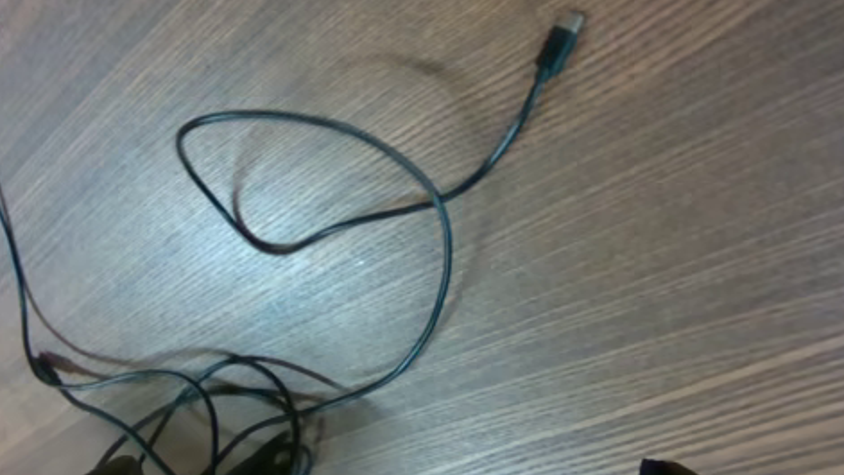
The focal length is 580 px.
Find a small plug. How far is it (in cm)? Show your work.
Position in the image: (567, 31)
Opposite edges: (543, 77), (576, 12)
Apparent size = √((576 − 543)² + (77 − 12)²) = 73 px
Actual size ≈ 2.7 cm
Distance from the camera = focal length × actual size ÷ apparent size = 580 × 2.7 ÷ 73 = 21.5 cm
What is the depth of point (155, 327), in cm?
35.2
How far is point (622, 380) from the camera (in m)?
0.254
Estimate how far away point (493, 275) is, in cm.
26.3
